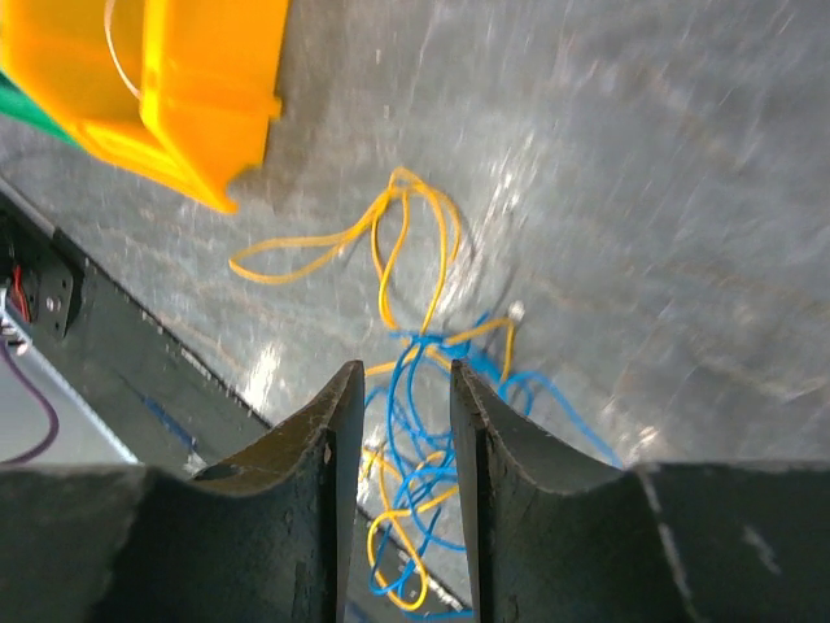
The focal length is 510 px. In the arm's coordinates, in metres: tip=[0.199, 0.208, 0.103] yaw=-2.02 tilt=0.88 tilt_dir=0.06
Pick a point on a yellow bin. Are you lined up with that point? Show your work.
Yellow bin: at (191, 104)
Spot straight below the gripper: (508, 326)
Error right in the image ≈ -0.124 m
Error up in the image ≈ 0.098 m
Image right, in the arm's axes = (cos(yaw), sin(yaw)) = (cos(-2.02), sin(-2.02)) = (-0.434, -0.901)
Image up, in the arm's axes = (-sin(yaw), cos(yaw)) = (0.901, -0.434)
Move = error right × image right + error up × image up = -0.124 × (-0.434, -0.901) + 0.098 × (0.901, -0.434) = (0.142, 0.069) m
Goal = tip + move = (0.199, 0.208) + (0.142, 0.069) = (0.341, 0.277) m
Length of the move = √(0.142² + 0.069²) = 0.158 m
Lined up (within 0.02 m)? 0.158 ≥ 0.02, so no
